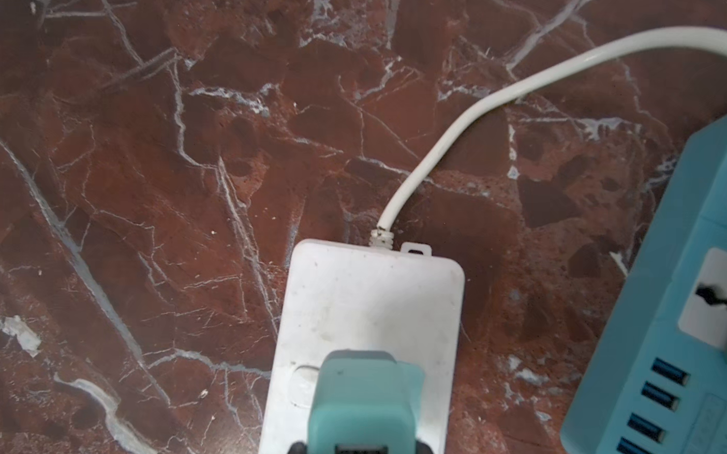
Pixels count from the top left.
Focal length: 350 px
Input: Checking: how far is the teal plug at 360,430 from my camera right now?
a. 79 mm b. 50 mm
Output: a
Input: What is the distance between the camera and the blue power strip at 677,376?
a. 380 mm b. 225 mm c. 79 mm d. 133 mm
Output: d
Input: how far away is the teal plug at 360,430 from the blue power strip at 677,376
a. 88 mm b. 58 mm c. 133 mm
Output: c
Input: Can you tell how far the point at 665,155 is from the camera?
a. 52 mm b. 97 mm c. 179 mm
Output: c
Input: Tell me how far into the scene the point at 354,53 sits, measured from the camera.
a. 396 mm b. 215 mm c. 1348 mm d. 731 mm
Output: b
